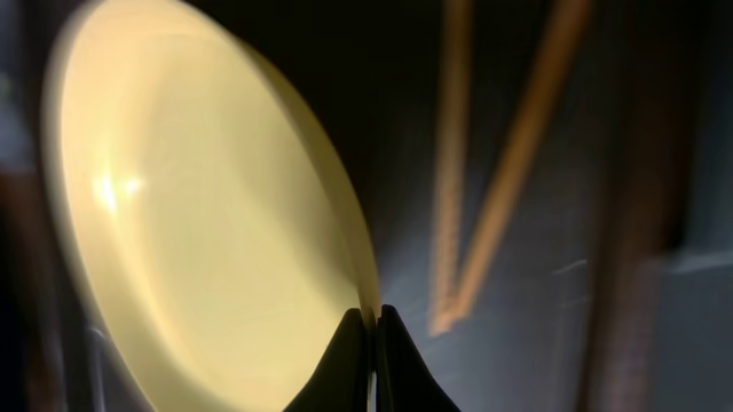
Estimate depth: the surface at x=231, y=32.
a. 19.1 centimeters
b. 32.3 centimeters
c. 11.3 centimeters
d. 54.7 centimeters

a

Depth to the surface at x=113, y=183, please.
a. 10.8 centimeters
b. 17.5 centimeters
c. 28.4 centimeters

b

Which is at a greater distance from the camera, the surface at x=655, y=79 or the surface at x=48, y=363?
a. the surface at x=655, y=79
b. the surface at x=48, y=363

b

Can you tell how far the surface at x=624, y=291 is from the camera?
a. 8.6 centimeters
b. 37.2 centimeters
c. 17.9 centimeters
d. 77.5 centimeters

c

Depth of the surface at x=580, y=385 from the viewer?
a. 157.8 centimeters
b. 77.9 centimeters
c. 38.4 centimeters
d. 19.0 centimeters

d

